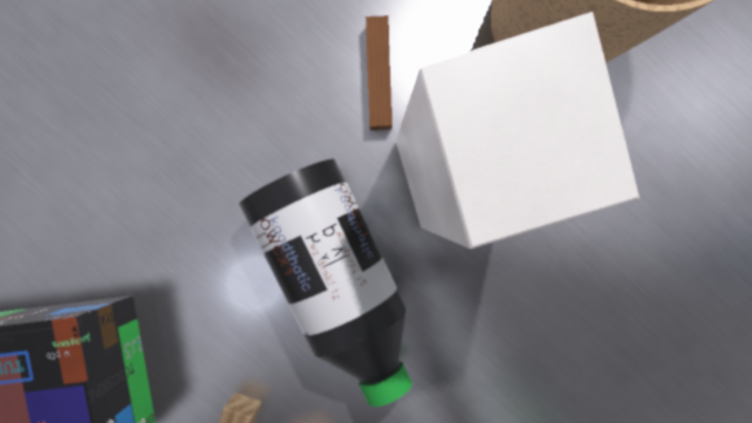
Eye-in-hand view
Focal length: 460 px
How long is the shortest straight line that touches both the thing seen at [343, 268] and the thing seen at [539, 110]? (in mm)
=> 31 mm
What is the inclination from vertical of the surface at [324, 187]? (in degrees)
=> 49 degrees
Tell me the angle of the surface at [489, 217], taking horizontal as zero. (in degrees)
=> 0 degrees
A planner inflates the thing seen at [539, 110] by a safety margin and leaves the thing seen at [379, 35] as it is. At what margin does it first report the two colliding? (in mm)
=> 8 mm
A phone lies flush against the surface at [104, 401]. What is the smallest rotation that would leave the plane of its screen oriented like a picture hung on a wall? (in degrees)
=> 0 degrees
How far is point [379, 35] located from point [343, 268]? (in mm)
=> 144 mm
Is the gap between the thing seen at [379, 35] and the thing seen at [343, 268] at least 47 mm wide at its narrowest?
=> no
